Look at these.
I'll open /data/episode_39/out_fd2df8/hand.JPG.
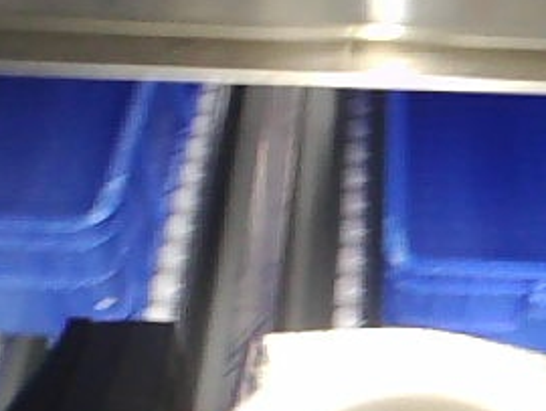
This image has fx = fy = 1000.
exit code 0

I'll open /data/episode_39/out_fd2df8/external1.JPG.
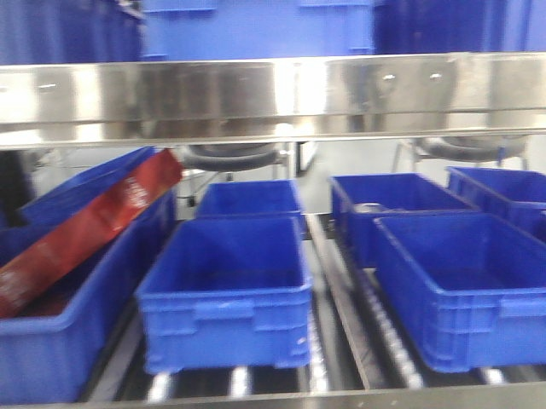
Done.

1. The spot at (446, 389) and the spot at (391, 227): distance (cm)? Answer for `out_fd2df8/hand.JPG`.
My estimate is 70.6 centimeters.
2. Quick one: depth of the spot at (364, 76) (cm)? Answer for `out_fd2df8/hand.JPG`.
Close to 44.3 centimeters.
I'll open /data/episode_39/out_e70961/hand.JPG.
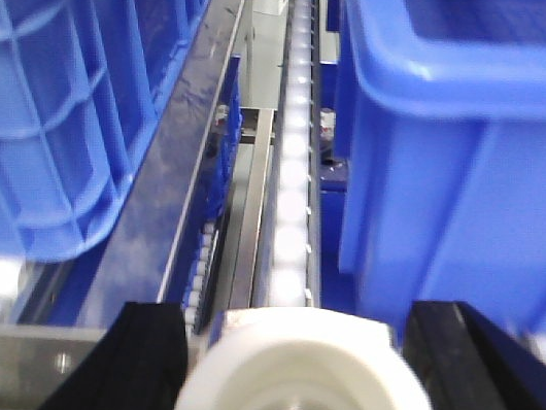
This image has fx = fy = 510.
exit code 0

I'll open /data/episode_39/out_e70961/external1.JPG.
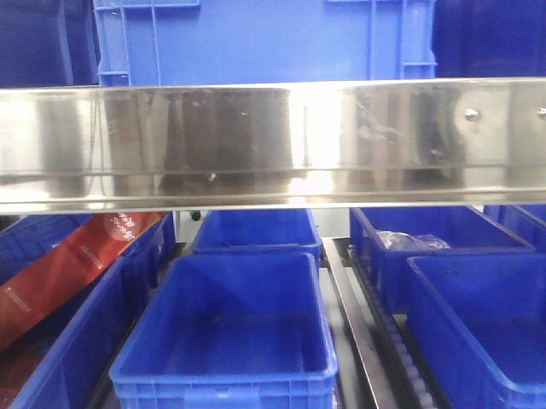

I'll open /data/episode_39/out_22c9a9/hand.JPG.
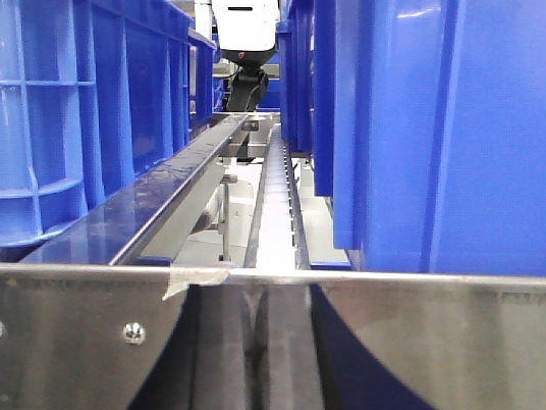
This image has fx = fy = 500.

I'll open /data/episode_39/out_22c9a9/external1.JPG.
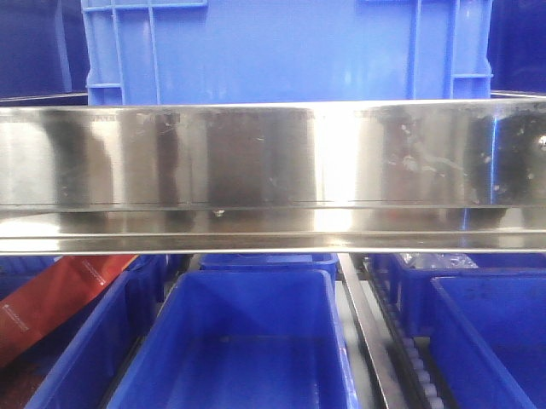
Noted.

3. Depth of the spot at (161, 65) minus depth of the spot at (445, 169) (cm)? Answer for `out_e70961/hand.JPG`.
Close to 24.2 centimeters.
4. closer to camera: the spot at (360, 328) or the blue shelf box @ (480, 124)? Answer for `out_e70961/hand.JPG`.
The spot at (360, 328) sits closer.
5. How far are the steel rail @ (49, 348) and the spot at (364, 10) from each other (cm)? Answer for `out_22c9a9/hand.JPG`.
Approximately 17.6 centimeters.
